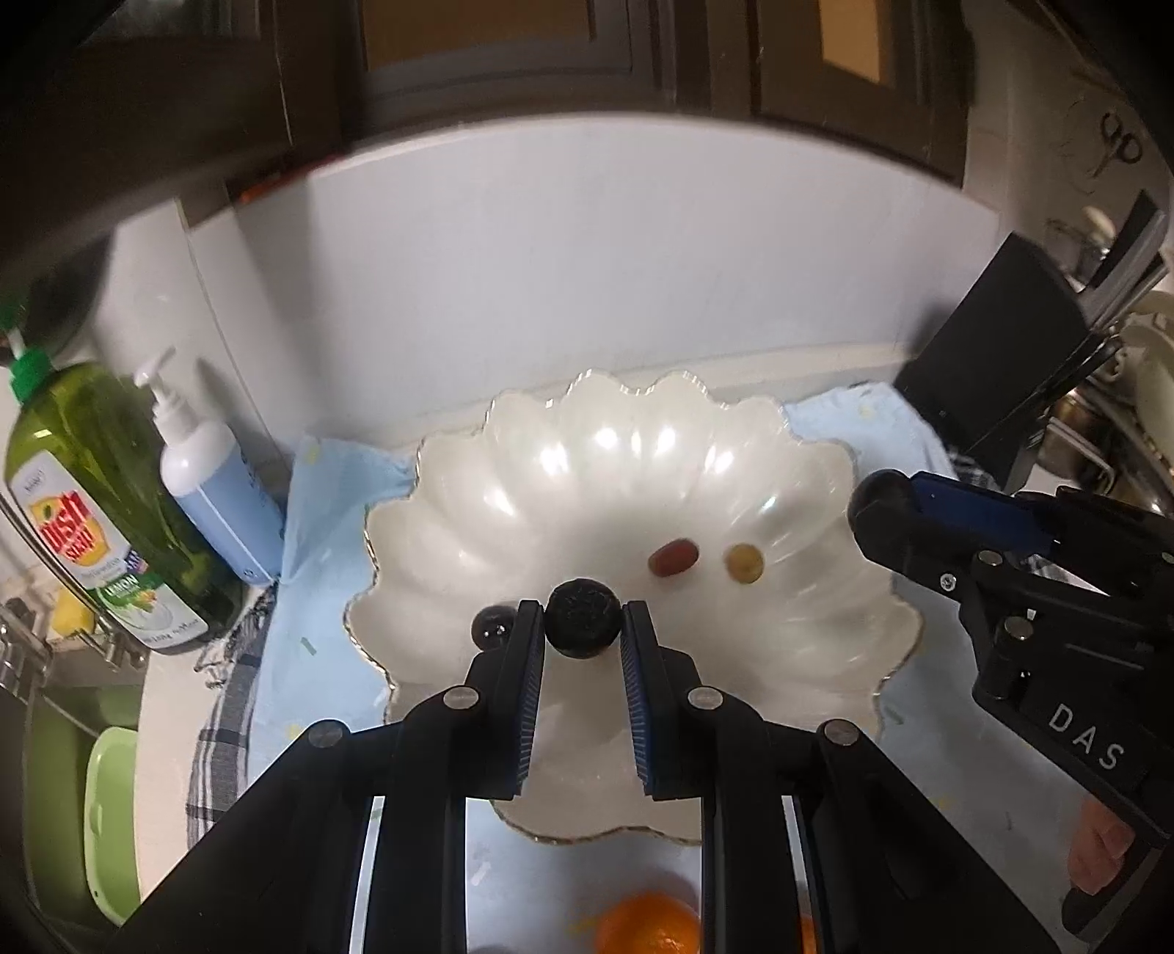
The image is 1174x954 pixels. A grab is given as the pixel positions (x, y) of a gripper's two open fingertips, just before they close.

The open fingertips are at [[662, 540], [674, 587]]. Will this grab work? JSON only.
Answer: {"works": true}

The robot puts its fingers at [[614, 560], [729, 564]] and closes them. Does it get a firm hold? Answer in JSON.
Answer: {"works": false, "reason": "blocked"}

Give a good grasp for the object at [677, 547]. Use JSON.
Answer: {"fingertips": [[663, 538], [682, 589]]}

